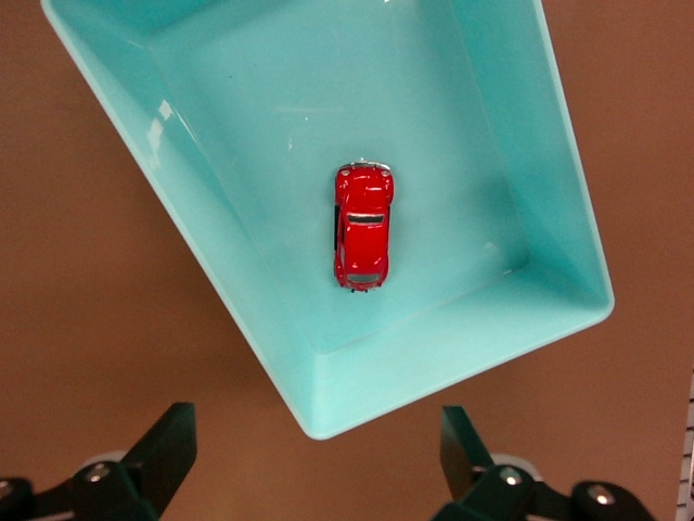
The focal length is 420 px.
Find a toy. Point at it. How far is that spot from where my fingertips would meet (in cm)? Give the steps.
Where the fingertips would meet: pixel (322, 415), depth ≈ 16.4 cm
Toy: pixel (364, 189), depth ≈ 31.7 cm
Ahead = object depth − fingertip depth = 31.7 − 16.4 = 15.3 cm
Right of the fingertips ≈ 2.2 cm
Down from the fingertips ≈ -11.5 cm
Straight-line distance = √(ahead² + right² + down²) = √(15.3² + 2.2² + (-11.5)²) = 19.3 cm
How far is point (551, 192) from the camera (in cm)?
29.3
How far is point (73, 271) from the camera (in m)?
0.357
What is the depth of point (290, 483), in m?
0.452
